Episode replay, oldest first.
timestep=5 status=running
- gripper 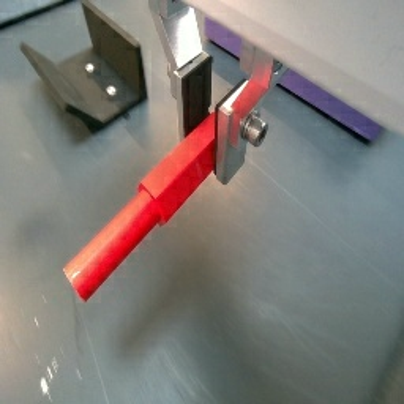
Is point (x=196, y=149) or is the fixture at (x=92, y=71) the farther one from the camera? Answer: The fixture at (x=92, y=71) is deeper.
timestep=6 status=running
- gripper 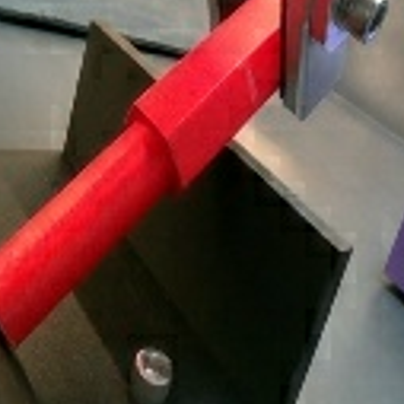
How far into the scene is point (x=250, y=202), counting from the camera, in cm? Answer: 13.1 cm, roughly.
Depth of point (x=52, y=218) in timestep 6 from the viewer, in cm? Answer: Somewhere near 11.3 cm.
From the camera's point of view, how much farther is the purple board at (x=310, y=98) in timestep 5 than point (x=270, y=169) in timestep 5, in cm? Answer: 3.5 cm more distance.
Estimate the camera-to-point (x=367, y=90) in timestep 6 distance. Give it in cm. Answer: It's 54.8 cm away.
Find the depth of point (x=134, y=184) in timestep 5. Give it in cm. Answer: I'd say 22.1 cm.
